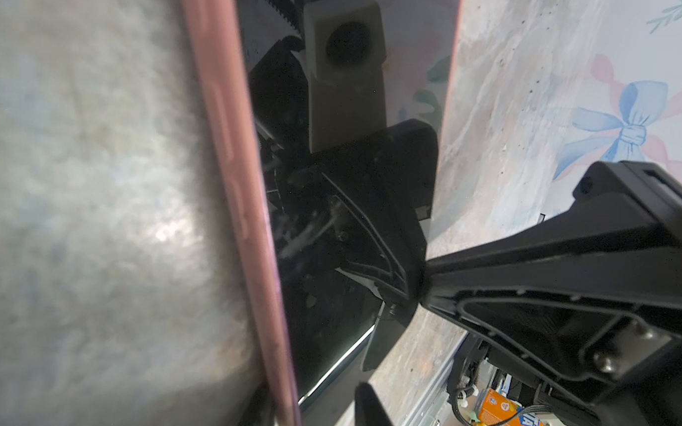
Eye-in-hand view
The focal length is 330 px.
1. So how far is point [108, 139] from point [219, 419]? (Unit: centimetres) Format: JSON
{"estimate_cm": 7.0}
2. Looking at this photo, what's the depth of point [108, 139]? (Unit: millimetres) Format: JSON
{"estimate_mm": 44}
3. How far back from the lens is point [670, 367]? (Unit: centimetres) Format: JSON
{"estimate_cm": 12.7}
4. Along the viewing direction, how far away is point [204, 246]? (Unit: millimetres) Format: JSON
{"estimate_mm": 63}
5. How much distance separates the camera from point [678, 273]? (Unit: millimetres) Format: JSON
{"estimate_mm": 111}
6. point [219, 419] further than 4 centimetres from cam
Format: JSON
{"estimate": true}
